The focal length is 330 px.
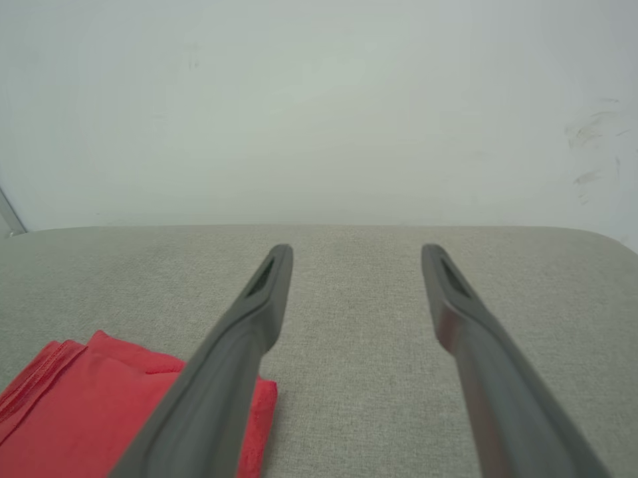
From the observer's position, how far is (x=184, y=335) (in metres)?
0.339

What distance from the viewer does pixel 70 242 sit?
1.894 feet

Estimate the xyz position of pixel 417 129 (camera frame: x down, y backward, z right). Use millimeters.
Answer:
(-207, -596, 185)

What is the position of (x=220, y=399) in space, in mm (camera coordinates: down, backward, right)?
(31, -64, -19)

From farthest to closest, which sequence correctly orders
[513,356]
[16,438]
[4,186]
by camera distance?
[4,186] > [16,438] > [513,356]

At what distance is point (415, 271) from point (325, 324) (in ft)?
0.444

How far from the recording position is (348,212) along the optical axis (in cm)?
71.4

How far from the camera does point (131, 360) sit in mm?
300

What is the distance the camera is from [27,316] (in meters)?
0.397

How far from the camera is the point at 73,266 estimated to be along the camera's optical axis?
49.1cm

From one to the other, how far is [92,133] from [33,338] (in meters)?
0.569

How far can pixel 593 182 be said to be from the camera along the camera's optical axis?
56.2 centimetres

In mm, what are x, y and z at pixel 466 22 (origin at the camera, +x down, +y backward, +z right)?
(-355, -497, 239)

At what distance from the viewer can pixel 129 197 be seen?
838 mm

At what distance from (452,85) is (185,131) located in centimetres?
53.9

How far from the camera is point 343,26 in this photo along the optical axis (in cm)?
54.2

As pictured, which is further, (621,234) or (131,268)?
(621,234)

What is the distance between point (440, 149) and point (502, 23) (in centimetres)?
22.1

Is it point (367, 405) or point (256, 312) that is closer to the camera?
point (256, 312)

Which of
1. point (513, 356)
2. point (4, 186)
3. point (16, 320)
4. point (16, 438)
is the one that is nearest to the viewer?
point (513, 356)

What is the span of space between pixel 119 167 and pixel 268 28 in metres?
0.483

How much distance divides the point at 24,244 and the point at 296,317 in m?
0.545
